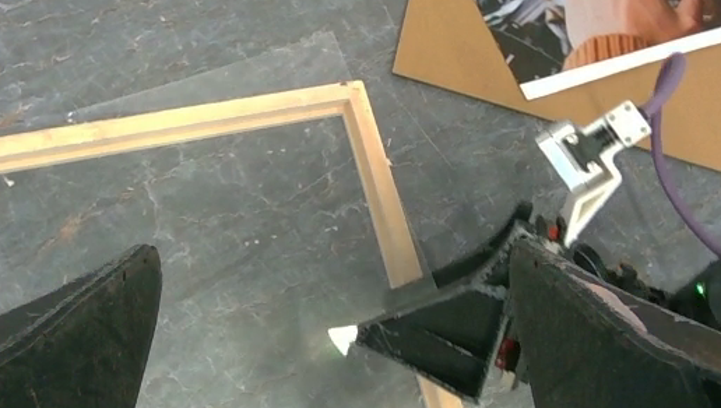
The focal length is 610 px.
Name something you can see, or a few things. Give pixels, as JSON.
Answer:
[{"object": "skewed clear pane", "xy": [270, 250]}]

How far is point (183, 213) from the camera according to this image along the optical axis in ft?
1.468

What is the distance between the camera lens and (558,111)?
1.764ft

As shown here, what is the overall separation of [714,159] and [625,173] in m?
0.093

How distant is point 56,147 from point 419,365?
307mm

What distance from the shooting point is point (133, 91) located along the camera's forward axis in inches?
18.48

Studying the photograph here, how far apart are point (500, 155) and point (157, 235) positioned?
0.937 ft

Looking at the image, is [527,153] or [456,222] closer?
[456,222]

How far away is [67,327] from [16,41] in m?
0.454

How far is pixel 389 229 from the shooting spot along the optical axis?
0.473 m

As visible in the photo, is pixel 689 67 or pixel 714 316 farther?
pixel 689 67

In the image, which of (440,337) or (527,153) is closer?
(440,337)

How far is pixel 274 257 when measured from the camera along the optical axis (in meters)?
0.451

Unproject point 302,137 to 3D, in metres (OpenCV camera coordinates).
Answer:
(-0.047, -0.054, 0.485)

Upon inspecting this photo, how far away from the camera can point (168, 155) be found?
18.06 inches

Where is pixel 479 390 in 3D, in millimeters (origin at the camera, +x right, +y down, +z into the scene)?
(64, 100, 330)

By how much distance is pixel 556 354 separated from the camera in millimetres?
119

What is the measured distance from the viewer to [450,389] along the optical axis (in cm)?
34.0
